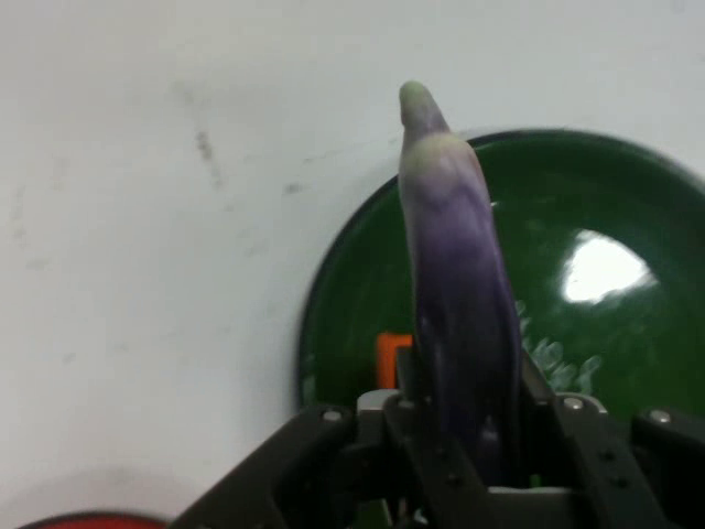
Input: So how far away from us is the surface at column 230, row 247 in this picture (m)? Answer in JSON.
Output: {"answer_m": 0.364}
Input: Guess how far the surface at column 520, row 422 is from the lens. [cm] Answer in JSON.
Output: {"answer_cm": 15.2}
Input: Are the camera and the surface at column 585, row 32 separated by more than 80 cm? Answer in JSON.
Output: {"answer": false}
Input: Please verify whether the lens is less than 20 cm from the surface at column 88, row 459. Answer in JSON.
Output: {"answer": false}
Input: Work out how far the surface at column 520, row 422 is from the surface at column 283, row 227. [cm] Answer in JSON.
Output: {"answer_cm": 23.1}
